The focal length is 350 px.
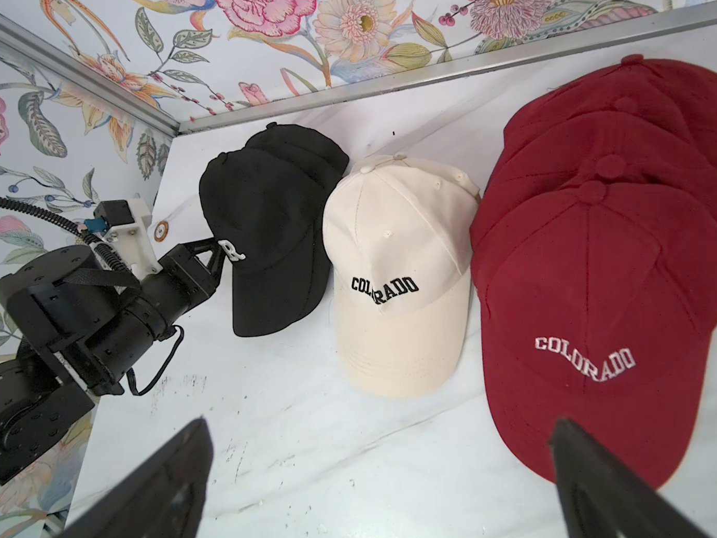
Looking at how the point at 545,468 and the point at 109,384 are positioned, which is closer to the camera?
the point at 545,468

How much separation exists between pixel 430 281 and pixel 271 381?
0.268 m

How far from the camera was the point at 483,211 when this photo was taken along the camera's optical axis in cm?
31.3

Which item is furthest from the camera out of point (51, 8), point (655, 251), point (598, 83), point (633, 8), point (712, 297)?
point (51, 8)

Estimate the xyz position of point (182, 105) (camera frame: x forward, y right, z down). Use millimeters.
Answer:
(720, -358, -315)

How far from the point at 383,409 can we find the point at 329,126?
14.99 inches

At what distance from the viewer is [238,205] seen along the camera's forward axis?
1.470 ft

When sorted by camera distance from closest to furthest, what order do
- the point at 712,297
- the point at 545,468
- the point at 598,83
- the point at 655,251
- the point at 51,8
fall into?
the point at 655,251, the point at 712,297, the point at 598,83, the point at 545,468, the point at 51,8

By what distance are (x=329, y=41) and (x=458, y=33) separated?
0.598ft

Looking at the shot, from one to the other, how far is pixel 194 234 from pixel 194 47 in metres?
0.290

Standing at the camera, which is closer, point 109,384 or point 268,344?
point 109,384

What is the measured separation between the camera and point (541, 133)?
276 mm

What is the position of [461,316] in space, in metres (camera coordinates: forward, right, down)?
(0.368, 0.111, 0.046)

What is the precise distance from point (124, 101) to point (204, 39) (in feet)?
0.944

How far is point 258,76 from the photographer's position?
1.925ft

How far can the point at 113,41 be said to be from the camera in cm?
57.3

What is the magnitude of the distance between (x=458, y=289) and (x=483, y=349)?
0.203ft

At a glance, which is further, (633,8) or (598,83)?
(633,8)

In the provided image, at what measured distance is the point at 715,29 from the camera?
29.9cm

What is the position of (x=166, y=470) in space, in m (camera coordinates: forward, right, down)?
(0.082, -0.042, 0.041)

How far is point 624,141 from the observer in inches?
8.38

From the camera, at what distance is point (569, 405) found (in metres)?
0.282

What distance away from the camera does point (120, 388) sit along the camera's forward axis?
0.366 metres
